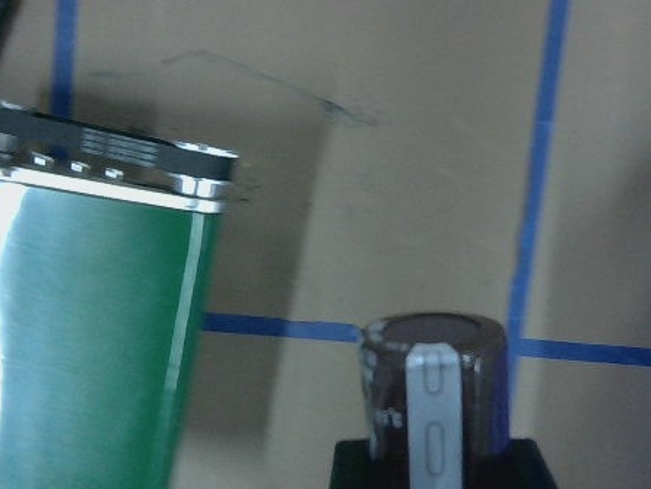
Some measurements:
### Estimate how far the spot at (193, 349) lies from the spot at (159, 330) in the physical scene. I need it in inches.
0.6 inches

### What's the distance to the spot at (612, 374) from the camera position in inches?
13.6 inches

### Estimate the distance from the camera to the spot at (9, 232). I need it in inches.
10.8 inches

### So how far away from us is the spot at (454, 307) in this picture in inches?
13.5 inches

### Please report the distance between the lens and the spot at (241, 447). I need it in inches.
14.1 inches

